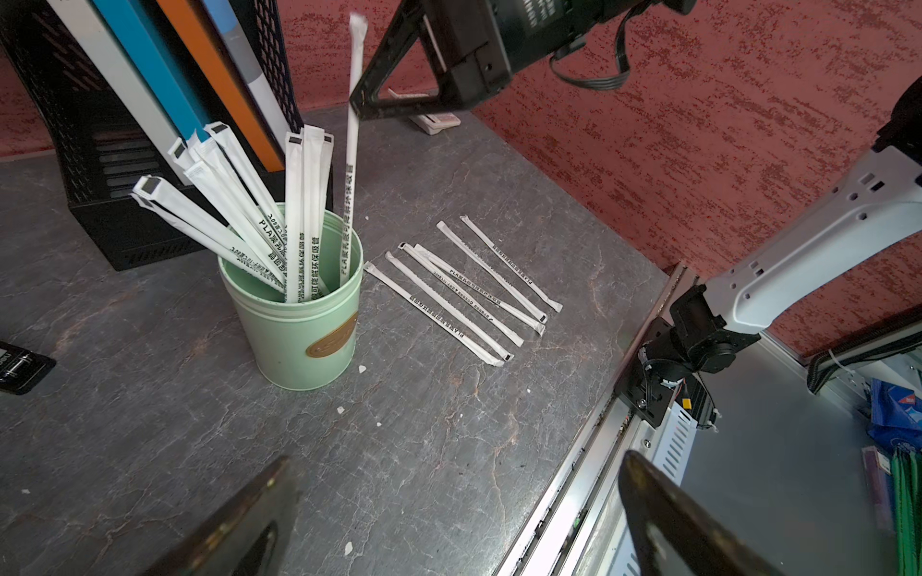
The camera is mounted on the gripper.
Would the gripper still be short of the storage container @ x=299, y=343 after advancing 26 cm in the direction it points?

No

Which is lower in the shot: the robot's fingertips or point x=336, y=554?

In the shot, point x=336, y=554 appears lower than the robot's fingertips.

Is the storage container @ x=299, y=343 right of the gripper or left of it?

Hmm, left.

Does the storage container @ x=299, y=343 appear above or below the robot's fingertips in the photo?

The storage container @ x=299, y=343 appears above the robot's fingertips in the photo.

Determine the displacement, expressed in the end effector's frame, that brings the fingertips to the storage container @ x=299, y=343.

You'd move 13.4 cm left, 7.8 cm down and 16.3 cm forward.

